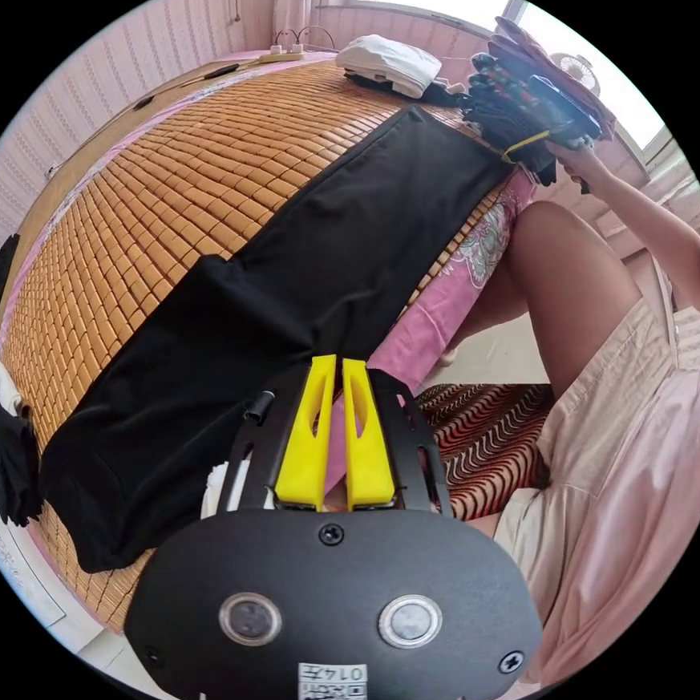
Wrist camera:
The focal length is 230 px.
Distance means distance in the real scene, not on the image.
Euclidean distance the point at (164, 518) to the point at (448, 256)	44.8cm
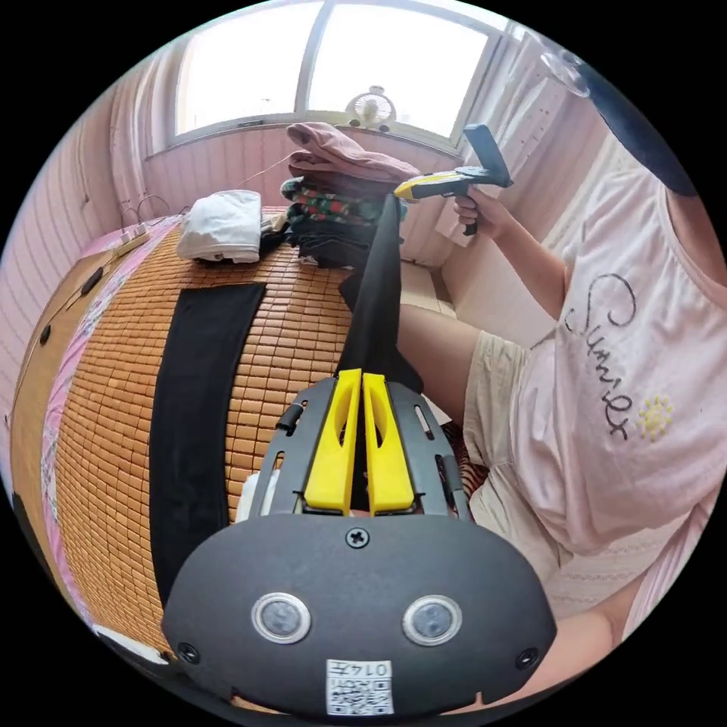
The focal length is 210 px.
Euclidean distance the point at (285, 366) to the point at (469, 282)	130.6cm
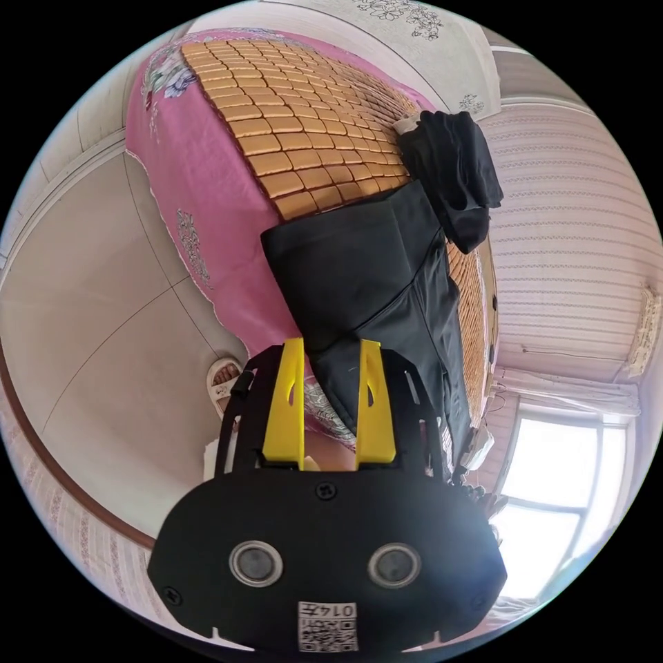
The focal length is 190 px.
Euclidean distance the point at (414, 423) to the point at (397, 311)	16.5cm
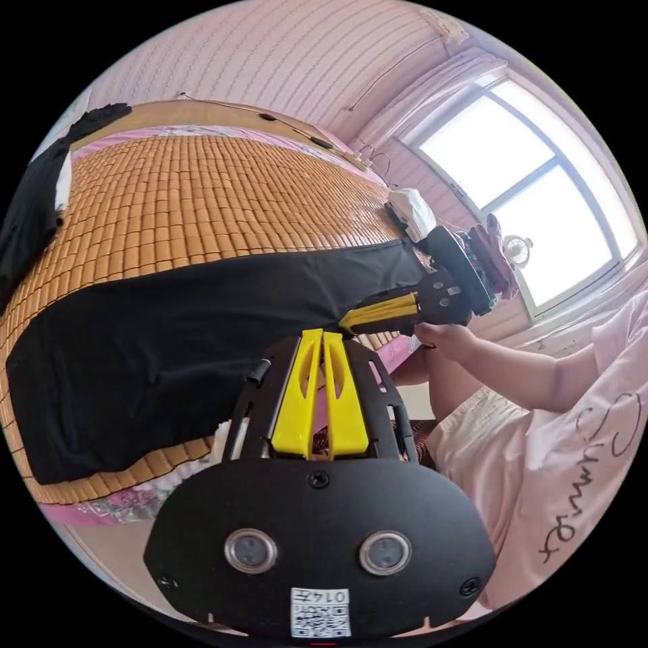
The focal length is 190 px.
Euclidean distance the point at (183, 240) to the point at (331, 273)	26.5cm
